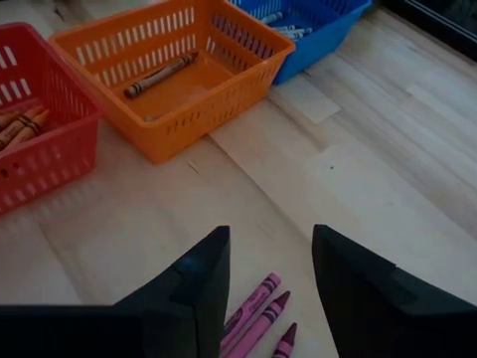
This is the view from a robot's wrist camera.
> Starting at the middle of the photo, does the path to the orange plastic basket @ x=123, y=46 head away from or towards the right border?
away from
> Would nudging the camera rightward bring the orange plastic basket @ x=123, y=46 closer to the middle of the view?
no
